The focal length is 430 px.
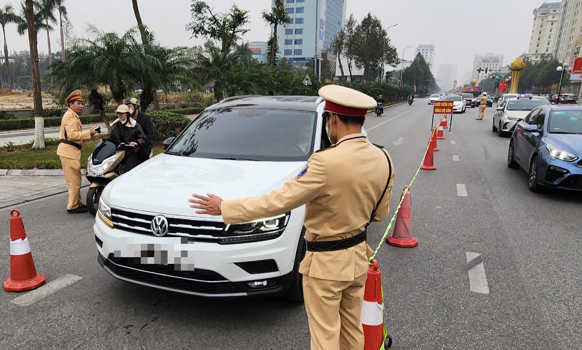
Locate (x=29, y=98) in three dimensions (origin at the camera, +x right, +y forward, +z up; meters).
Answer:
(-30.64, 51.63, 8.90)

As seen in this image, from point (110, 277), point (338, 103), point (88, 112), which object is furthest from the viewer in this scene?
point (88, 112)

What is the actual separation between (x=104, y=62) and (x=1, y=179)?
14.6 ft

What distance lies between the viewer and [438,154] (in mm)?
12110

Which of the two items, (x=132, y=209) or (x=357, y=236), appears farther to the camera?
(x=132, y=209)

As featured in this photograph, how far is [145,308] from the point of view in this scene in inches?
138

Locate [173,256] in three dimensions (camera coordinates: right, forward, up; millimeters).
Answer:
(-814, 2980, -571)

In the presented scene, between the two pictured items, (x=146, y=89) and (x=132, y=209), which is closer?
(x=132, y=209)

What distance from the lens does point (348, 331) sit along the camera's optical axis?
92.0 inches

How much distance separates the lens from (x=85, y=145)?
12.1 metres

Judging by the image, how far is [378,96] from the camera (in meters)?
43.8

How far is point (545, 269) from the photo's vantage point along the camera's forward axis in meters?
4.27

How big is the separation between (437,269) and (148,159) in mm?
3110

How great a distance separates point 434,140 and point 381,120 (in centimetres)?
1534

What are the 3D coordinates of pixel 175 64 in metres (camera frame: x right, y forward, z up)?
(-3.59, 13.70, 3.42)

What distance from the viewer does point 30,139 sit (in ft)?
51.7

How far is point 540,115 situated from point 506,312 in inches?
247

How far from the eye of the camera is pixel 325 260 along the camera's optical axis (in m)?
2.15

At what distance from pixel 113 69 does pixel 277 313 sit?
10721 mm

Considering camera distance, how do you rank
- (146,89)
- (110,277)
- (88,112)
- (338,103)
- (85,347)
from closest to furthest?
(338,103) < (85,347) < (110,277) < (146,89) < (88,112)

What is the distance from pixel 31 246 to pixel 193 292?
9.78ft

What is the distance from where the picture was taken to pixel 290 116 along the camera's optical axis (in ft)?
15.5

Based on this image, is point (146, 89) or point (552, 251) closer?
point (552, 251)
